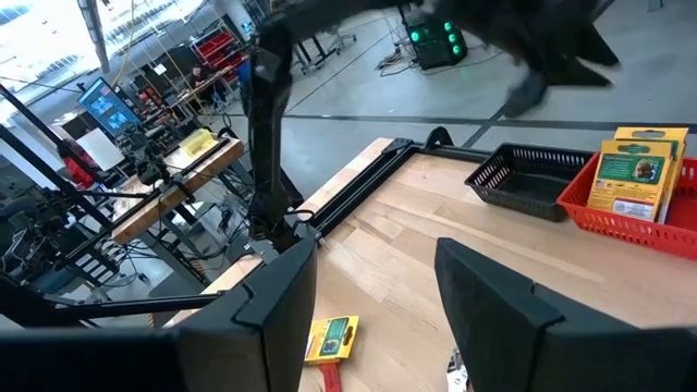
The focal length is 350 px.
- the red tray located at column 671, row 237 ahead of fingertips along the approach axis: 237 millimeters
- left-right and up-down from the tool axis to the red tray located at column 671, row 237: right: 333 millimeters; down: 119 millimeters
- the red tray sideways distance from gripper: right: 333 millimeters
